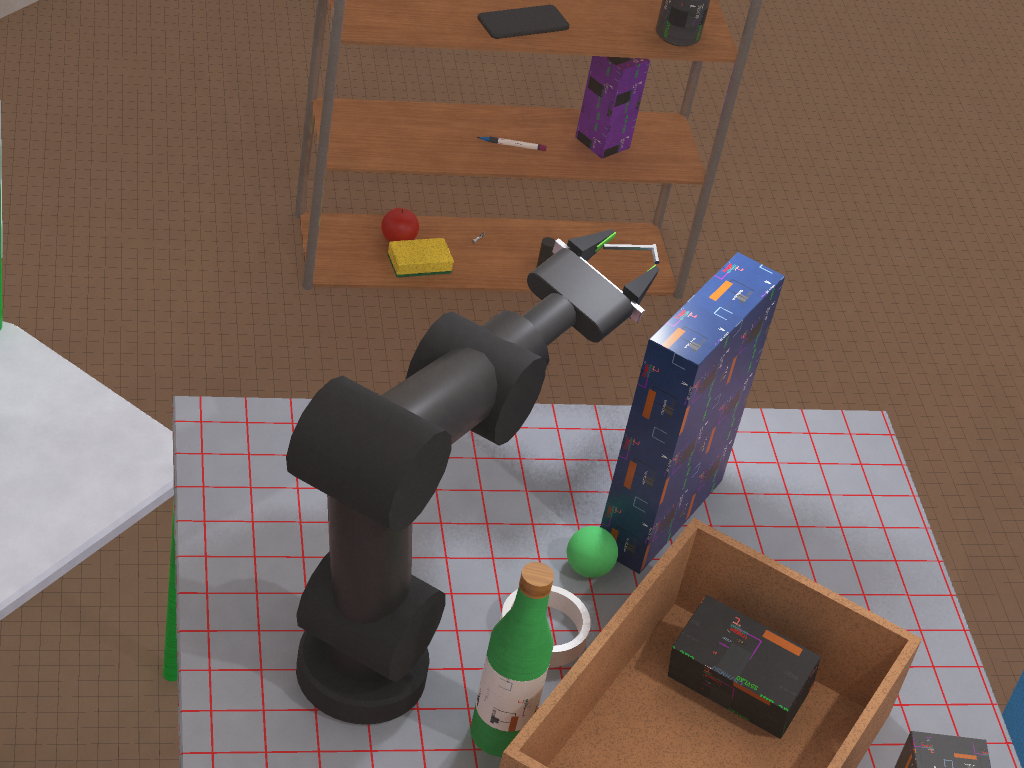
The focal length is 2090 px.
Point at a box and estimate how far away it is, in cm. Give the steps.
Position in the image: (688, 408)
Edge pixels: (635, 571), (733, 256)
Span in the image = sqrt((733 - 635)**2 + (571 - 256)**2) = 330 px
True span ~ 35.3 cm
Distance = focal length * true span / span in the image = 2090 * 35.3 / 330 = 223.6 cm
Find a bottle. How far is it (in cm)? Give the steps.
Position in the image: (515, 664)
Edge pixels: (487, 651), (548, 666)
Span in the image = sqrt((548 - 487)**2 + (666 - 651)**2) = 63 px
True span ~ 5.9 cm
Distance = focal length * true span / span in the image = 2090 * 5.9 / 63 = 195.7 cm
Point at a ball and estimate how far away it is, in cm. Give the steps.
Position in the image: (592, 551)
Edge pixels: (592, 526), (592, 577)
Span in the image = 577 - 526 = 51 px
True span ~ 5.4 cm
Distance = focal length * true span / span in the image = 2090 * 5.4 / 51 = 221.3 cm
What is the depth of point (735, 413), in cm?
227.2
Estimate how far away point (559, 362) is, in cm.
384.9
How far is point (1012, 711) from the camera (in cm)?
294.7
